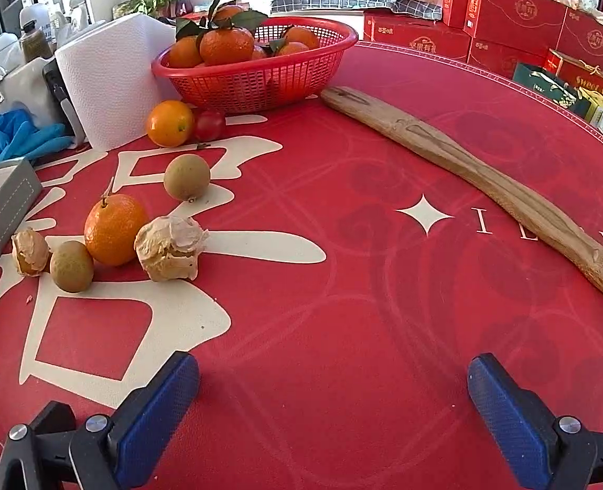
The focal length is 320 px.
Tell me by how much the spot at column 514, row 185 is farther from the camera than the spot at column 213, row 338. Reply in plain English. My estimate is 3.3 cm.
What's the camera depth reading for the long curved wooden stick at column 513, row 208? Reply in plain English. Depth: 14.5 cm.
What is the true 3D distance from the spot at column 215, row 36 to the long curved wooden stick at column 513, row 208? Reply in plain English. It comes to 22.3 cm.
